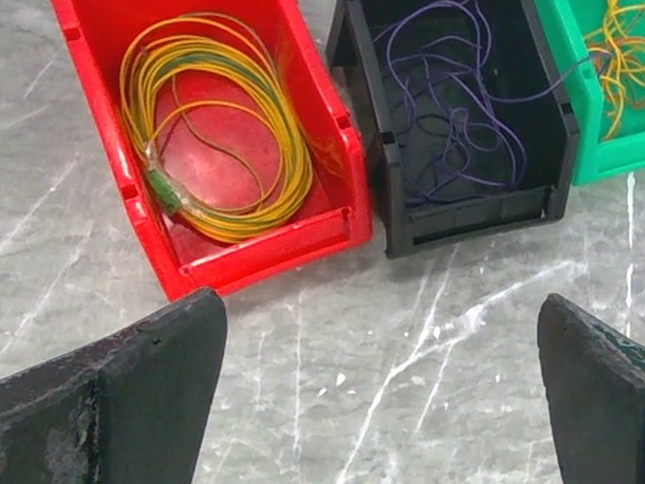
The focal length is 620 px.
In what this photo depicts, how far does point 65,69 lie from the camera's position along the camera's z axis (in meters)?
0.406

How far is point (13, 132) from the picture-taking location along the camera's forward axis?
1.290 feet

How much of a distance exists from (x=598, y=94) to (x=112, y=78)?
0.292 m

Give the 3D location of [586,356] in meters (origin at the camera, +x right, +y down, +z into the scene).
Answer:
(0.046, 0.020, 0.104)

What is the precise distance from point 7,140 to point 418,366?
0.926 ft

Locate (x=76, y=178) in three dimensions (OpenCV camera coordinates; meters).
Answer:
(-0.145, -0.038, 0.391)

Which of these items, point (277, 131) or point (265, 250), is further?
point (277, 131)

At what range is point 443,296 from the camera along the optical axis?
39.7 cm

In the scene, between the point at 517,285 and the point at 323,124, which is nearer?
the point at 323,124

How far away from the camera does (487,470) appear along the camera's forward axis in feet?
1.226

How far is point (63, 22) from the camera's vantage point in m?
0.329

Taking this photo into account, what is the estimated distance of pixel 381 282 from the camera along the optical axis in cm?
39.5

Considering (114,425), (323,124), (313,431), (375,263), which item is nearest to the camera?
(114,425)

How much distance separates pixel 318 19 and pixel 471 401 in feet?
0.916

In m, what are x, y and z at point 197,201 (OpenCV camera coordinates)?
(-0.072, -0.024, 0.380)

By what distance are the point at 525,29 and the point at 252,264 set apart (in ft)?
0.717

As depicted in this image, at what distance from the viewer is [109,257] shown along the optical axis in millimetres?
382

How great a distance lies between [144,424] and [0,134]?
1.114 ft

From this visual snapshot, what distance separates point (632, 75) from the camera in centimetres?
43.2

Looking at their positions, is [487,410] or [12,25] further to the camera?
[12,25]

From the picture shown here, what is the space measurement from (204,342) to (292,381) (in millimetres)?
246

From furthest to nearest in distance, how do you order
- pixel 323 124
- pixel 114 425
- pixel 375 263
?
pixel 375 263 > pixel 323 124 > pixel 114 425

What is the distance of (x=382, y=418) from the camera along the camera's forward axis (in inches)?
14.77
